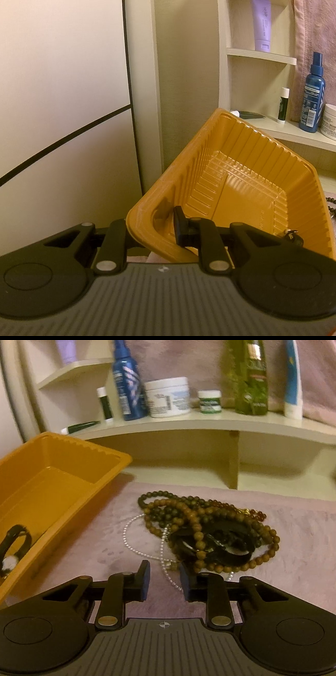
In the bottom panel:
<question>Which is the more distant of the point at [194, 379] and the point at [282, 550]?</question>
<answer>The point at [194, 379]</answer>
<question>the pink cloth-covered desk @ [307, 536] further than 2.8 in from cam
Return a boolean.</question>
<answer>True</answer>
<question>Between the point at [141, 524] and the pink cloth-covered desk @ [307, 536], how far is it in inches? A rough figure will do.</question>
<answer>Approximately 8 in</answer>
<question>depth of the point at [140, 556]
[inches] A rough figure will do.</question>
<answer>Approximately 7 in</answer>
<question>How far away from the viewer does the point at [267, 480] sit in inches? A rough figure will do.</question>
<answer>Approximately 11 in</answer>
<question>Which object has the greater depth, the point at [213, 603] or the point at [141, 524]?</question>
<answer>The point at [141, 524]</answer>
<question>For this image, determine the depth of the point at [134, 381]. [inches] A rough figure will do.</question>
<answer>Approximately 10 in</answer>
